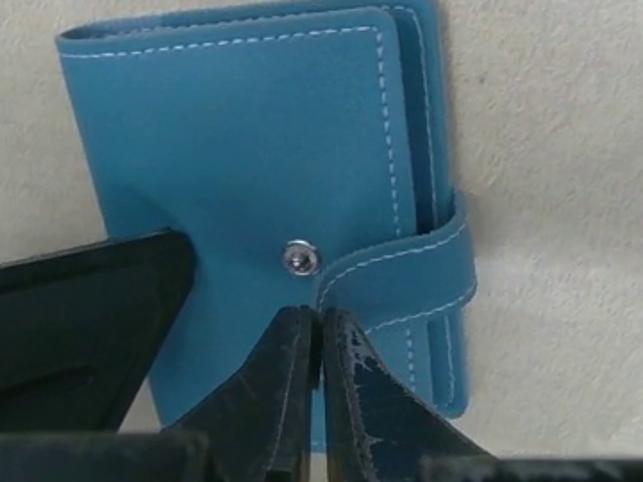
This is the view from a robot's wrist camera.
How far are the spot at x=561, y=373 and the spot at x=33, y=165 from each other? In m, please. Answer: ~0.138 metres
How far are the spot at x=501, y=141 and the spot at x=43, y=236 from each other? In m, please. Answer: ~0.117 metres
How far are the spot at x=66, y=138 and the spot at x=252, y=265 from each other? In m, please. Answer: ~0.055 metres
Which is the more faraway one, the spot at x=501, y=141 or the spot at x=43, y=236? Answer: the spot at x=43, y=236
